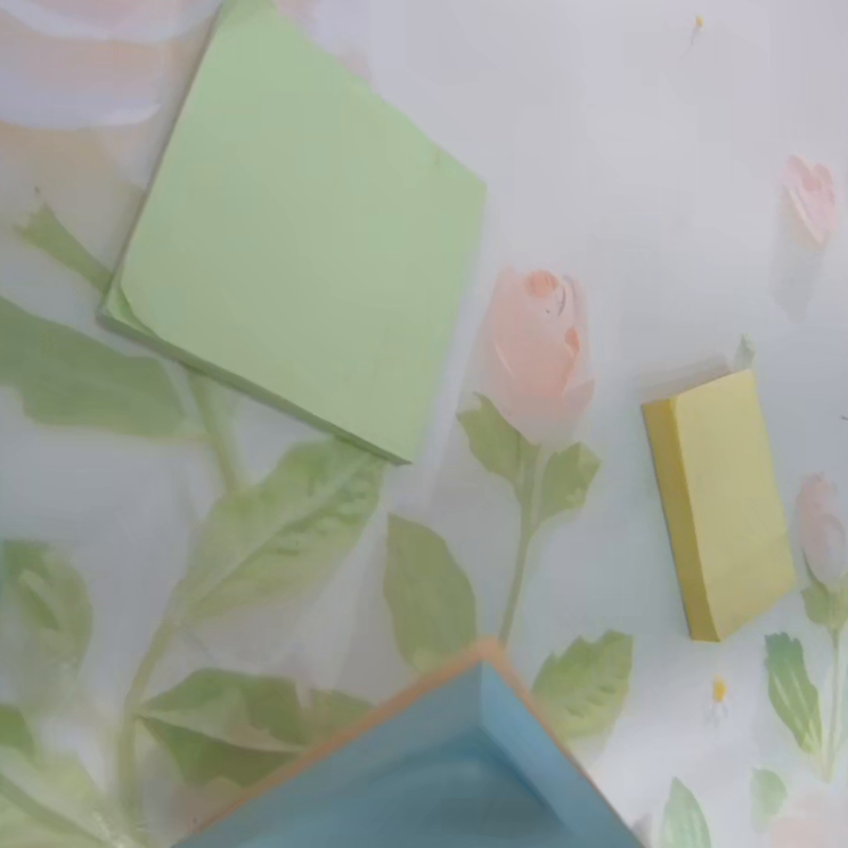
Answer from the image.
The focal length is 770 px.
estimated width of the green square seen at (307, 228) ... 80 millimetres.
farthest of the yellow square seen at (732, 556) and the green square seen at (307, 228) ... The yellow square.
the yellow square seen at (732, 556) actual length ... 77 millimetres.
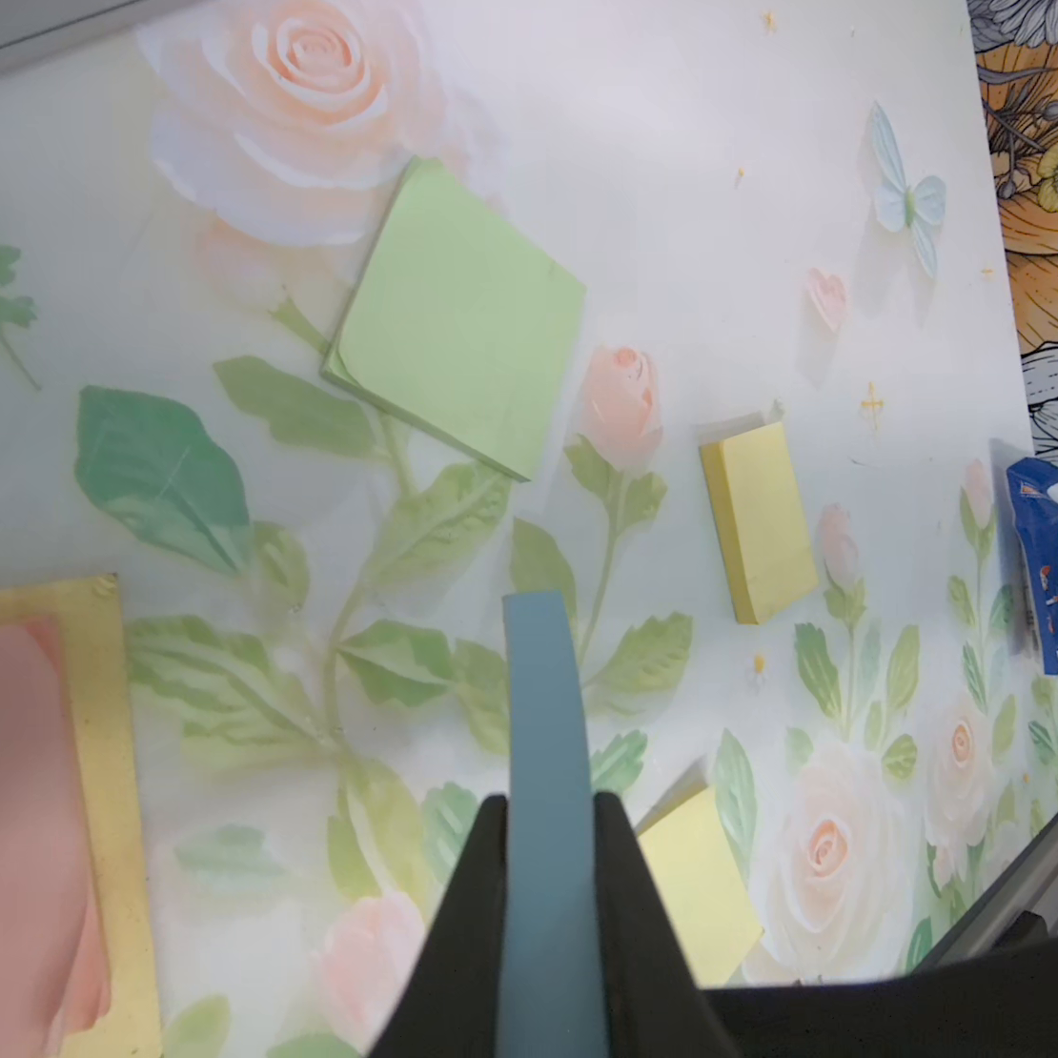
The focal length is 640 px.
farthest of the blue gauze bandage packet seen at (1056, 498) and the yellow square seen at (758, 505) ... The blue gauze bandage packet.
